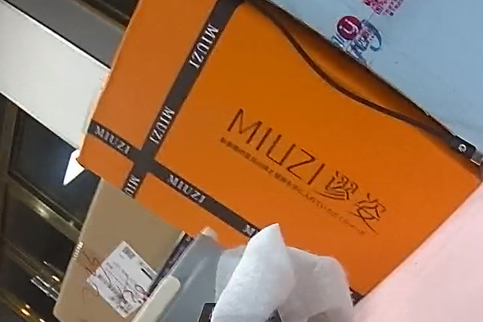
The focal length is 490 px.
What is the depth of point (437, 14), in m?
0.29
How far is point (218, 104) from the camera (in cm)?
37.6
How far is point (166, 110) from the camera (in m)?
0.39
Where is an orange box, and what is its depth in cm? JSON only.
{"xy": [220, 122], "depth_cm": 38.3}
